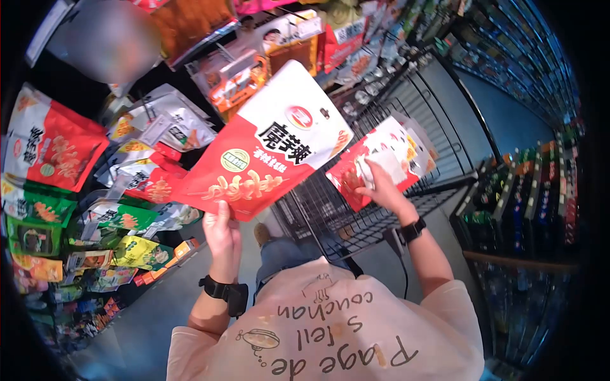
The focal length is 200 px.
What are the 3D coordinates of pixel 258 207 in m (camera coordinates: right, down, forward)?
(-0.067, 0.049, 0.350)

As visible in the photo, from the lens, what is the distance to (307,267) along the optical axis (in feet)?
1.364

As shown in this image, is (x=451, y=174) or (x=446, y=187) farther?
(x=451, y=174)

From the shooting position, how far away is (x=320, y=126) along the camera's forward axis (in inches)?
9.85

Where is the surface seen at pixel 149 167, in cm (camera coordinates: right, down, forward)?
(-35.0, -3.3, 37.2)

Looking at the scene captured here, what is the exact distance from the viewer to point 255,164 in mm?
262

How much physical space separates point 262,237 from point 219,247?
100.0 cm

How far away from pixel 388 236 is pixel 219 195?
351mm

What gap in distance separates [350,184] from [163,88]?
616 millimetres

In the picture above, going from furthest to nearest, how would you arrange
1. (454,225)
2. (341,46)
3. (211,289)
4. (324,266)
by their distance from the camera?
(454,225)
(341,46)
(324,266)
(211,289)

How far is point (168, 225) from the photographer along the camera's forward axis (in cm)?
76.9

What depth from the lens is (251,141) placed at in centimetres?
23.6

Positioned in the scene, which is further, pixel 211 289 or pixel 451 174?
pixel 451 174

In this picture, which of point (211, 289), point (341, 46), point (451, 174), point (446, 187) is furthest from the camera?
point (451, 174)

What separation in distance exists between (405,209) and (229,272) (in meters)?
0.360

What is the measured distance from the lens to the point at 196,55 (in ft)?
1.109

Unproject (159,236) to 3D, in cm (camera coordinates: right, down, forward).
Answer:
(-77.5, 31.5, 88.6)

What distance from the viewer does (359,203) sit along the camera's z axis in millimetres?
630

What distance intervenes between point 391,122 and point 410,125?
0.231 ft

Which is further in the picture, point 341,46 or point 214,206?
point 341,46

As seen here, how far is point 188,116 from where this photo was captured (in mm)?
401

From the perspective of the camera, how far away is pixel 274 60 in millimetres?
468

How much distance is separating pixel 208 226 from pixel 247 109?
8.00 inches
